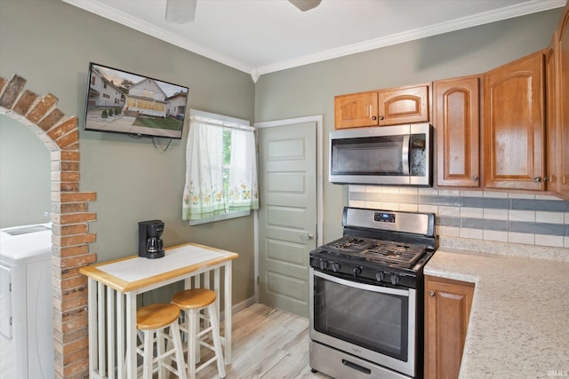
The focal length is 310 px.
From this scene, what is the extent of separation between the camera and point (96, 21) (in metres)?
2.11

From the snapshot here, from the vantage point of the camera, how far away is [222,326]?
9.76 feet

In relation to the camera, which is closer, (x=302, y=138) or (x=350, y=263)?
(x=350, y=263)

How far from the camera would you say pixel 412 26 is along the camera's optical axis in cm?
240

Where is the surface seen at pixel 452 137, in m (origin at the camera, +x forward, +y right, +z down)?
(2.07, 1.13, -0.35)

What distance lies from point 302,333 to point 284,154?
5.79 ft

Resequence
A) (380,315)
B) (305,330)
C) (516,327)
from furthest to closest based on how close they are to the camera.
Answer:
1. (305,330)
2. (380,315)
3. (516,327)

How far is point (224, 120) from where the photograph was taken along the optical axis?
3055mm

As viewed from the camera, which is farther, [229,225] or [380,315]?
[229,225]

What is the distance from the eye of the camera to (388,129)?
2.24 metres

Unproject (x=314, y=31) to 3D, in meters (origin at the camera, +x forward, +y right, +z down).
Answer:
(2.51, 0.24, -1.29)

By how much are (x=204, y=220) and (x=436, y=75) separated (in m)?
2.34

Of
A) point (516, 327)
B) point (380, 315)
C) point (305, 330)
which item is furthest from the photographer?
point (305, 330)

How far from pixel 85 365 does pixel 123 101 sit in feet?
5.89

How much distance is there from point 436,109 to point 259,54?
68.7 inches

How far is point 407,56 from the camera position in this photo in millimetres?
2551

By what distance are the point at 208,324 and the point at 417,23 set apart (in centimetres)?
303

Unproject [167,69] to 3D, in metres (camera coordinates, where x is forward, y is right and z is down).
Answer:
(2.57, -0.97, -1.00)

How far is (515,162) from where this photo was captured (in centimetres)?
182

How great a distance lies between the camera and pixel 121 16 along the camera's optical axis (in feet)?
7.25

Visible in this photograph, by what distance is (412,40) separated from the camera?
8.25ft

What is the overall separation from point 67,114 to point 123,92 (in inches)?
14.4

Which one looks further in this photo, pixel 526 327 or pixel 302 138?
pixel 302 138
